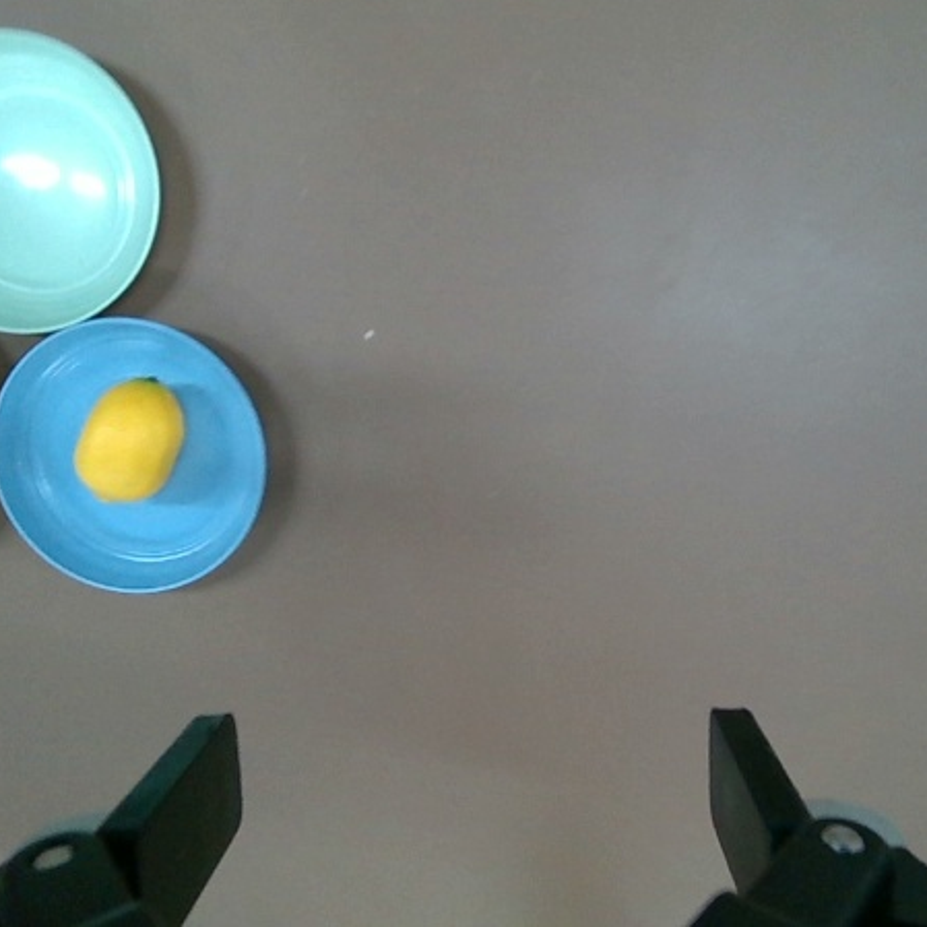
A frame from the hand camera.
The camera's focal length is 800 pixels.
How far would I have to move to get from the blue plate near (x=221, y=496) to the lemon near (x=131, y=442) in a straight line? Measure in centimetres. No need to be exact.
8 cm.
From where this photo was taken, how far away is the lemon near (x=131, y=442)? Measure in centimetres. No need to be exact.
52 cm.
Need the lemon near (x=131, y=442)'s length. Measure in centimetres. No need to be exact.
9 cm.
